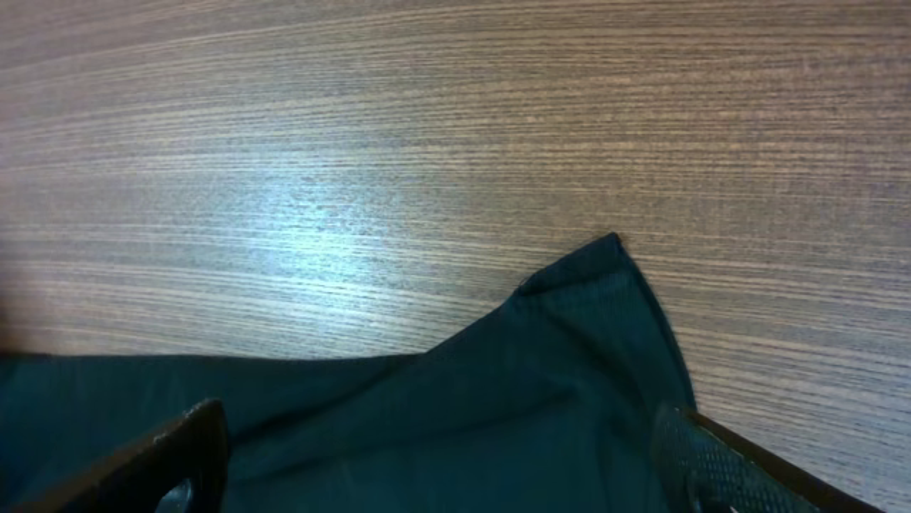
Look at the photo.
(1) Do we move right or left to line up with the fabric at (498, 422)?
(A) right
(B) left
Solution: A
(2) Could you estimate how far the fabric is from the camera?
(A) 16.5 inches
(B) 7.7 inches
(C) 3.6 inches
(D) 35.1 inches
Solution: B
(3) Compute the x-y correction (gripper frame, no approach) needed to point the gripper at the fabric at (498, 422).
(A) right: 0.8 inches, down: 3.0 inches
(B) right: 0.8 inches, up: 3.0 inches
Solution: A
